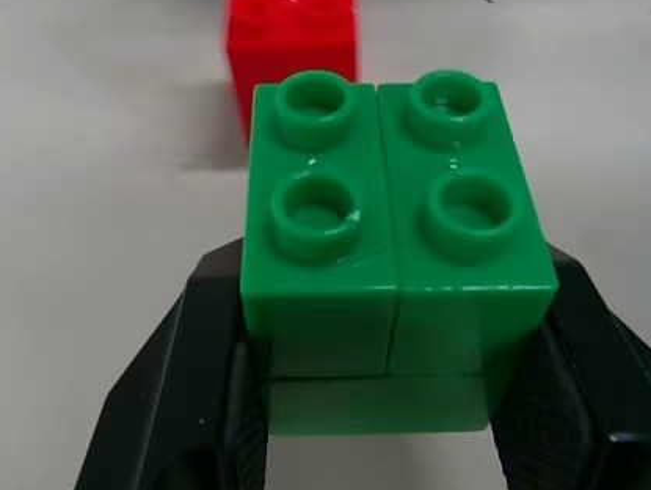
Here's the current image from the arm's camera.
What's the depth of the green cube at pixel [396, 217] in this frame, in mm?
That's 71 mm.

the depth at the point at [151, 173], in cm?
Approximately 15.7 cm.

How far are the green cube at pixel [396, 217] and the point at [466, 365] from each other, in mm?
My estimate is 21 mm.

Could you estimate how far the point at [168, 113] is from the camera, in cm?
16.7 cm, roughly.

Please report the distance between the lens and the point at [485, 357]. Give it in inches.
Close to 3.0 in.

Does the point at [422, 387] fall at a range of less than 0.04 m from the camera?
Nope

